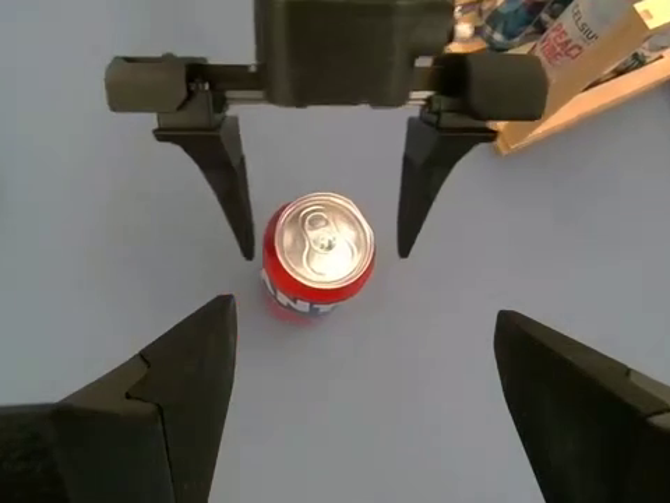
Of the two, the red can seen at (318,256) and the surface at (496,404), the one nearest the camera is the red can seen at (318,256).
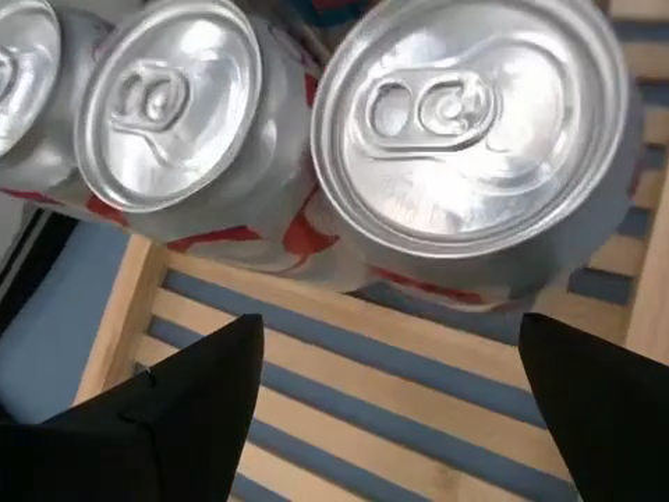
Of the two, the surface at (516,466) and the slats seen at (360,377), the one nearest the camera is the surface at (516,466).
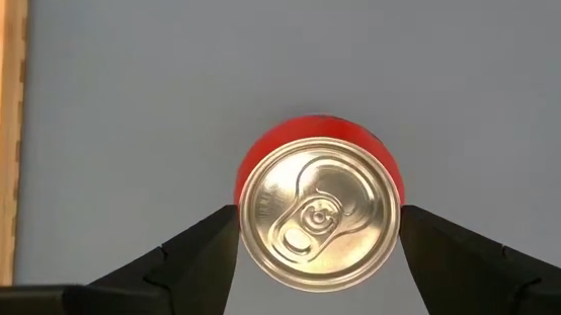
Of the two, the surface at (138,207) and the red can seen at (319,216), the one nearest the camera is the red can seen at (319,216).
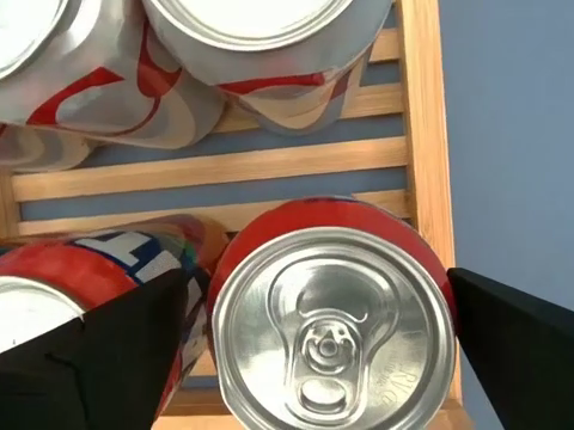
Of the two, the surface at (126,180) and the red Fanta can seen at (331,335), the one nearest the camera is the red Fanta can seen at (331,335).
